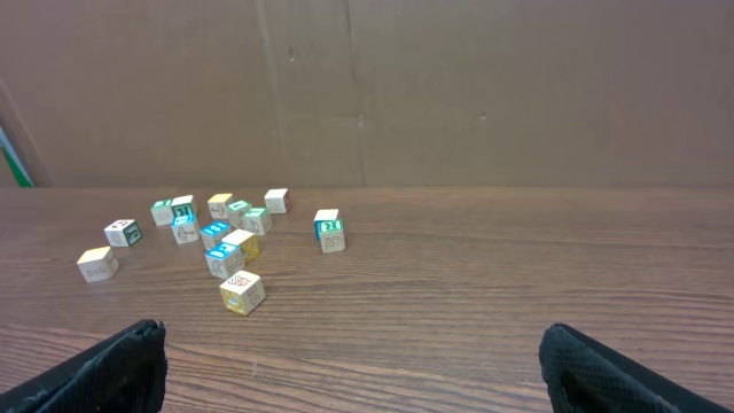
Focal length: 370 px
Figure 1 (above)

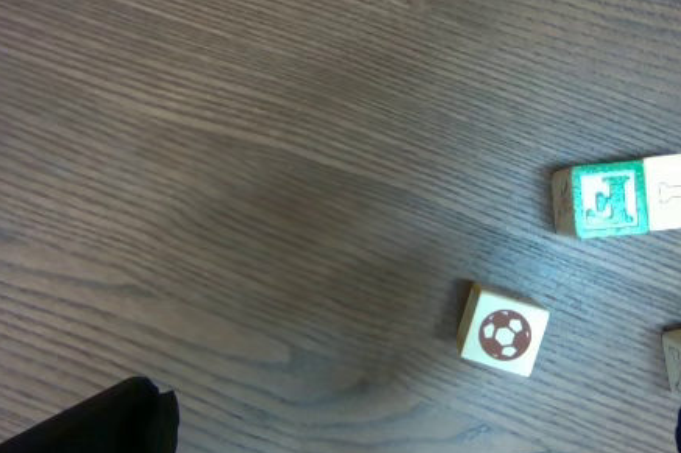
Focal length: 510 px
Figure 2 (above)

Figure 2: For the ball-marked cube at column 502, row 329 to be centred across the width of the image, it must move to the left.
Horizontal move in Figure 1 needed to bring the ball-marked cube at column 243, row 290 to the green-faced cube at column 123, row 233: left.
